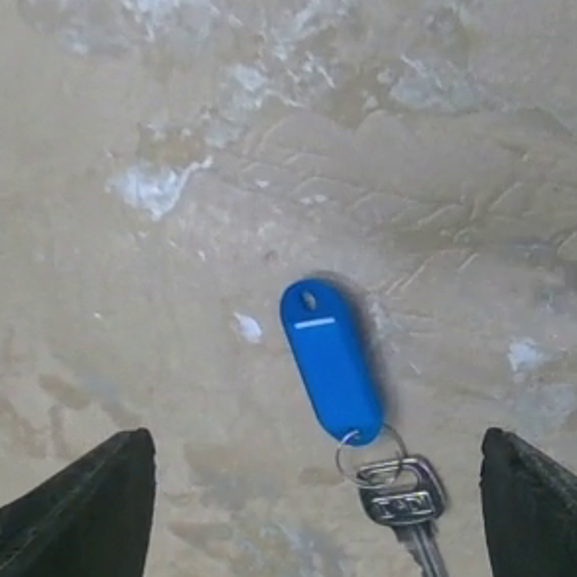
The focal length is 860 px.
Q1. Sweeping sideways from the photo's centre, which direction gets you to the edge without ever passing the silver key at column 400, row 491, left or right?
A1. Left

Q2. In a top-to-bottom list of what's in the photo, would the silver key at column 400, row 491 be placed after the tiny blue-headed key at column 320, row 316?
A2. Yes

